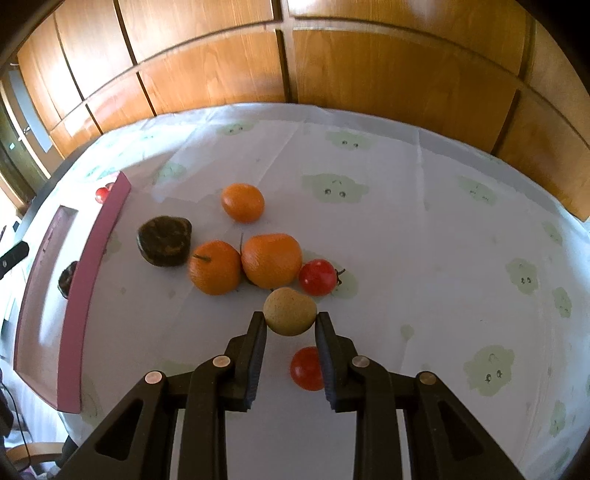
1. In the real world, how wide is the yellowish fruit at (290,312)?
Approx. 2.6 centimeters
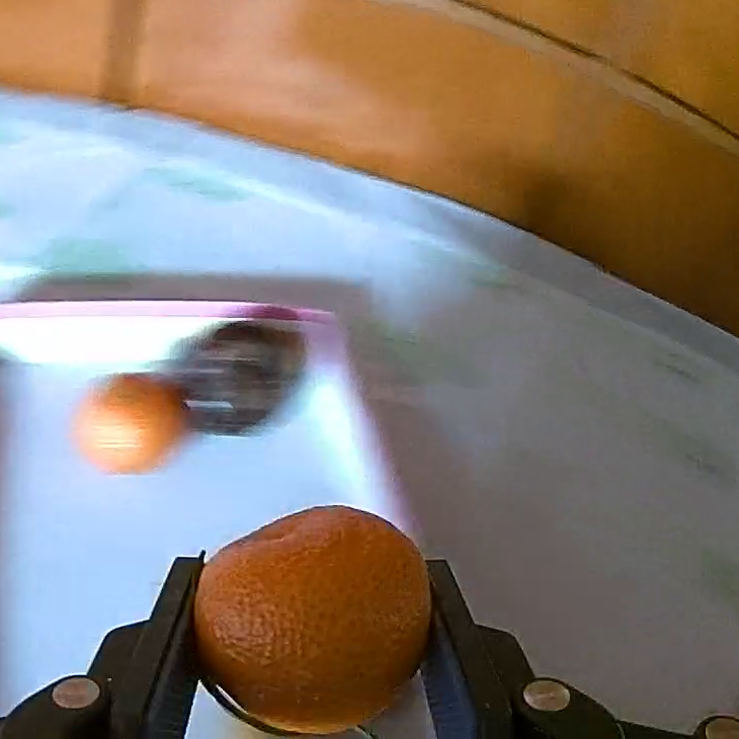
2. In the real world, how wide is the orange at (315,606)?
Approx. 3.9 centimeters
